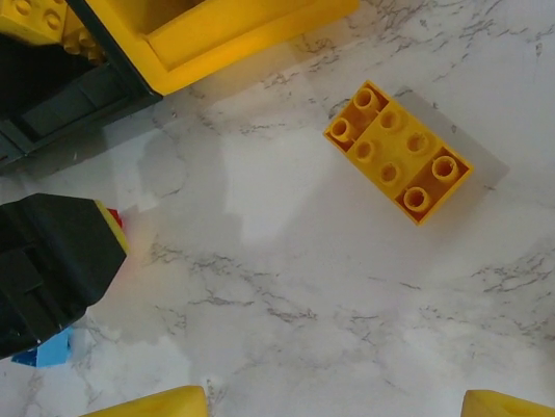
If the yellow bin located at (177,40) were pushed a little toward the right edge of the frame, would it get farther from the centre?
no
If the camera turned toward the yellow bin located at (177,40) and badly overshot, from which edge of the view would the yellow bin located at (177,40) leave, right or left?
right
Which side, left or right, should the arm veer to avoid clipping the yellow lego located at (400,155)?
left
